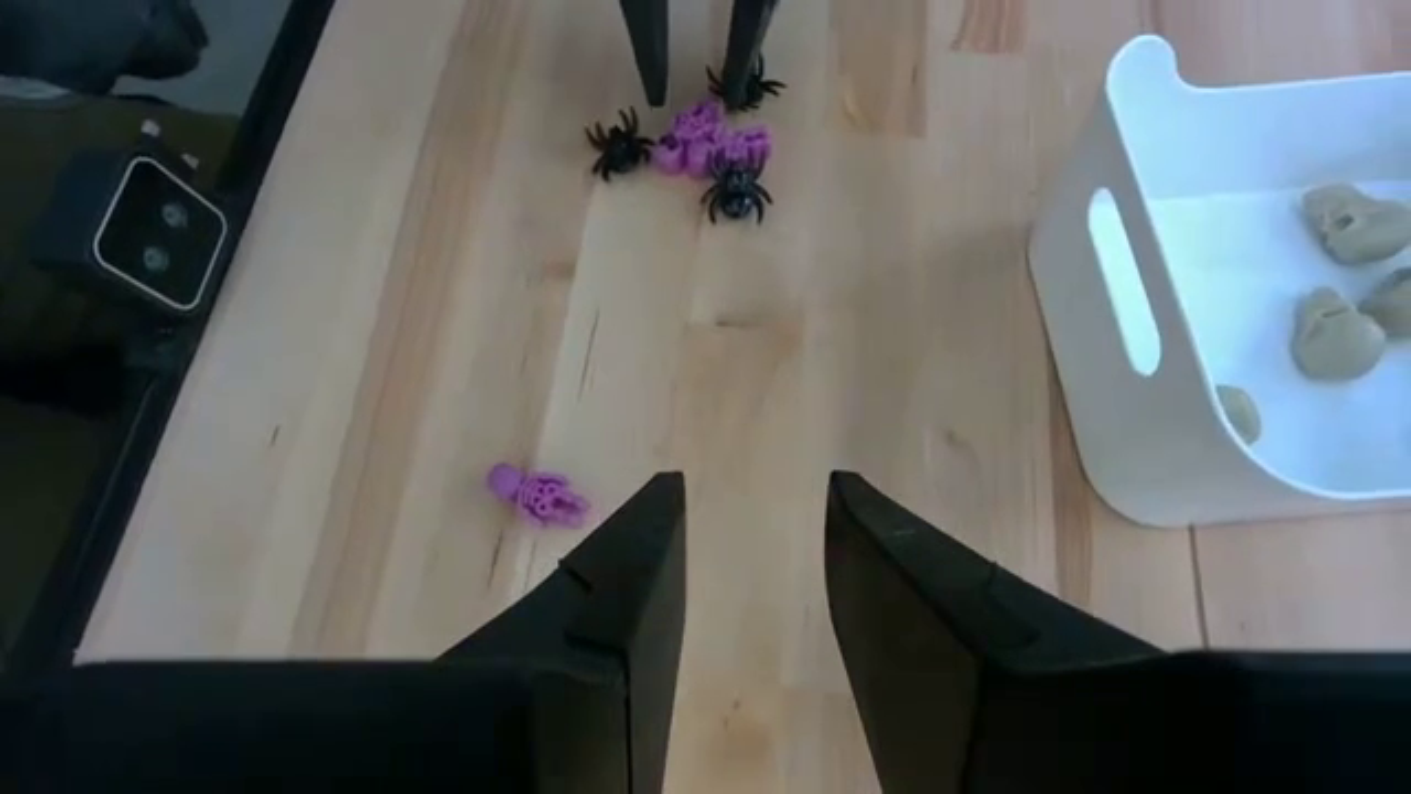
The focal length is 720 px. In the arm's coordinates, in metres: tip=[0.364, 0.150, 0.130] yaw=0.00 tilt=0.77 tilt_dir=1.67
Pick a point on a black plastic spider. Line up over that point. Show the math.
Black plastic spider: at (737, 190)
Spot straight below the gripper: (775, 611)
Error right in the image ≈ -0.009 m
Error up in the image ≈ 0.157 m
Image right, in the arm's axes = (cos(yaw), sin(yaw)) = (cos(0.00), sin(0.00)) = (1.000, 0.000)
Image up, in the arm's axes = (-sin(yaw), cos(yaw)) = (0.000, 1.000)
Move = error right * image right + error up * image up = -0.009 * (1.000, 0.000) + 0.157 * (0.000, 1.000) = (-0.009, 0.157) m
Goal = tip + move = (0.364, 0.150) + (-0.009, 0.157) = (0.355, 0.307) m
Length of the move = sqrt((-0.009)^2 + 0.157^2) = 0.157 m
Lined up already (within 0.02 m)? 0.157 >= 0.02, so no
